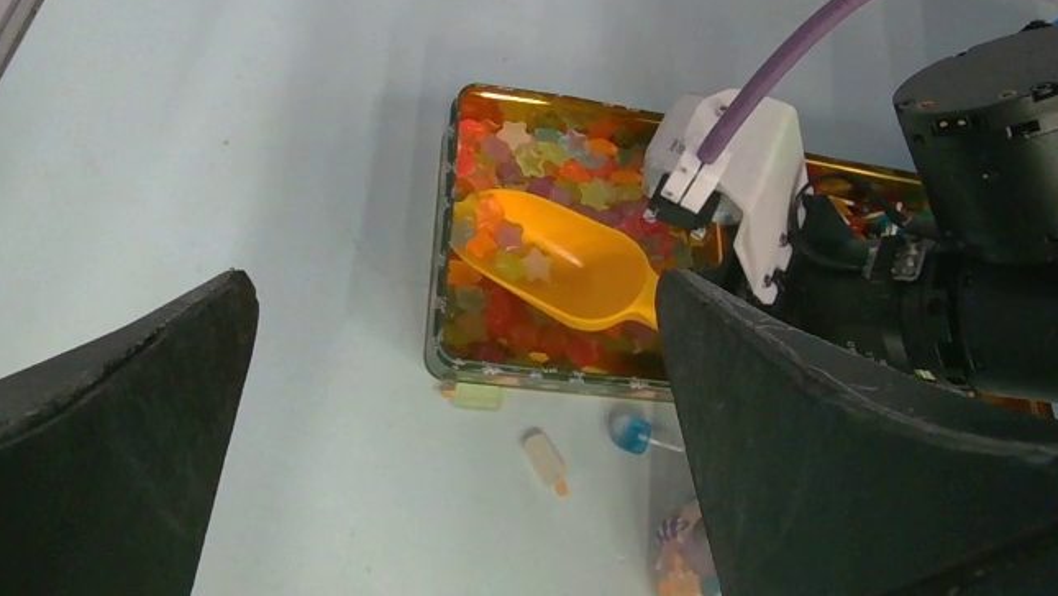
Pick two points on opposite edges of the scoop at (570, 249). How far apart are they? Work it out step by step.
True size ≈ 6.0 cm
Edge pixels: (543, 311), (586, 216)
Size in the image = √((586 − 543)² + (311 − 216)²) = 104 px
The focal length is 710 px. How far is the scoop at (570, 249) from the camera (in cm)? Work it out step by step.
Distance from the camera = focal length × true size / size in the image = 710 × 6.0 / 104 = 41.0 cm
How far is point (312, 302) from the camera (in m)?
0.412
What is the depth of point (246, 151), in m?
0.443
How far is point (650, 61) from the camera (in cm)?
53.0
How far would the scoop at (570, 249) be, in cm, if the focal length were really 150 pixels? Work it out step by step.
Distance from the camera = focal length × true size / size in the image = 150 × 6.0 / 104 = 8.7 cm
